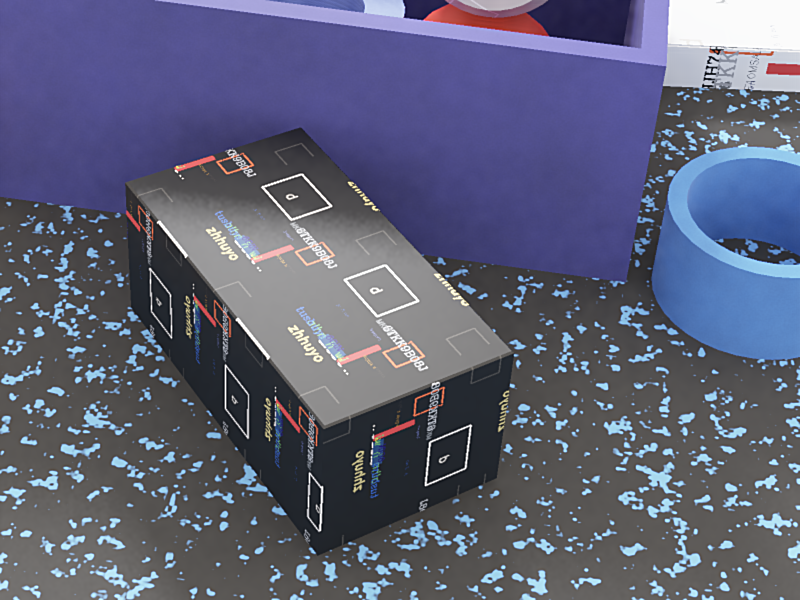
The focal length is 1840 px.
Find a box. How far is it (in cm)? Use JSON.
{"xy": [316, 336], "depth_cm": 70.3}
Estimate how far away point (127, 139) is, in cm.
83.5
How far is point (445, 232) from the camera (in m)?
0.84
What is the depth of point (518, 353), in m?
0.81
